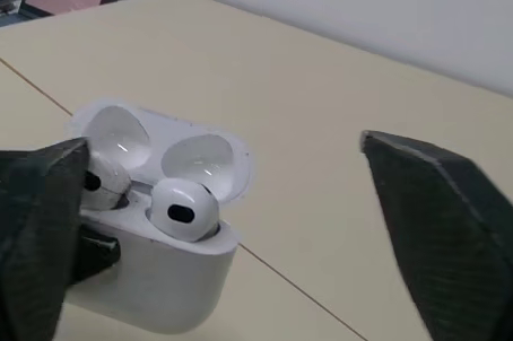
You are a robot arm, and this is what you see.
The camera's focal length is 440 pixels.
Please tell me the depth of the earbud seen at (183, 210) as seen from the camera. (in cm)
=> ~10.2 centimetres
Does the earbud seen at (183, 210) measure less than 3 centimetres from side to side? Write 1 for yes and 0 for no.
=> 1
